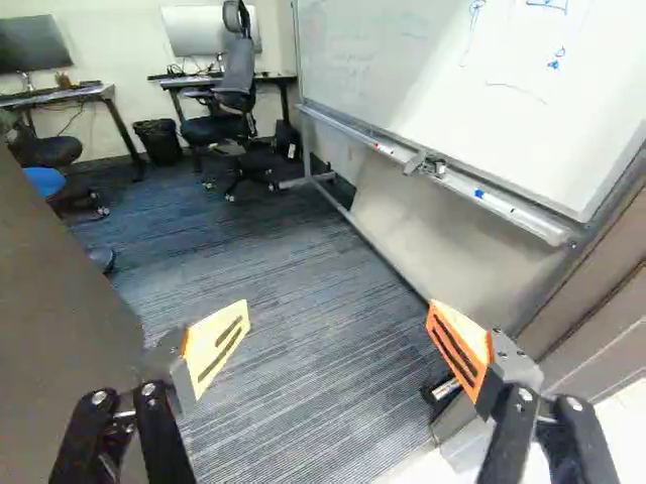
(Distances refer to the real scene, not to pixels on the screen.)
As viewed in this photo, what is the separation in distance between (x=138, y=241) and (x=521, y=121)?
81.09 inches

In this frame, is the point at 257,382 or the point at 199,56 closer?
the point at 257,382

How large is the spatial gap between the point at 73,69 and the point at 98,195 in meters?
1.153

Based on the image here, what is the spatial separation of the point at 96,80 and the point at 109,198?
115.0cm

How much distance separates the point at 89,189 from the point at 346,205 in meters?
2.210

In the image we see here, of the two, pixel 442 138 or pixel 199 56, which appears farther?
pixel 199 56

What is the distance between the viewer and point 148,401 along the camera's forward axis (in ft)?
0.324

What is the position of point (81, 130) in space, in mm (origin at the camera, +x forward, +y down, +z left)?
(2297, -1196, 2455)

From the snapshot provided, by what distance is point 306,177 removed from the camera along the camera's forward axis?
7.026 feet

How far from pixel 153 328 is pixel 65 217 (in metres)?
1.529

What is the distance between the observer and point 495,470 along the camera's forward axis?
0.077 meters

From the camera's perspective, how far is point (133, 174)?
2.409 meters

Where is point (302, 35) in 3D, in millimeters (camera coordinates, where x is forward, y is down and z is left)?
(1461, -1331, 178)

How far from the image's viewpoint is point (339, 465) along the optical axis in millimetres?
769

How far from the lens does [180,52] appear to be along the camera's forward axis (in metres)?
2.226

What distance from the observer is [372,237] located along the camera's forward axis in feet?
5.176

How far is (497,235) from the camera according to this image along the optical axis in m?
0.877

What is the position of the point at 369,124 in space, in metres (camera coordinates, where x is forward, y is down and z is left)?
(1.125, -0.598, -0.180)

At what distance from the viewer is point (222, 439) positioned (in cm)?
81.3

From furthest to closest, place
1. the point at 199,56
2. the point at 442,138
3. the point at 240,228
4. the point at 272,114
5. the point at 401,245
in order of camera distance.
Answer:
the point at 272,114
the point at 199,56
the point at 240,228
the point at 401,245
the point at 442,138

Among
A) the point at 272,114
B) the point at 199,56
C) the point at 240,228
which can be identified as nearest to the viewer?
the point at 240,228

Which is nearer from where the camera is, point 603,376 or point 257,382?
point 603,376

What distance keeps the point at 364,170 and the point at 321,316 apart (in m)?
0.968
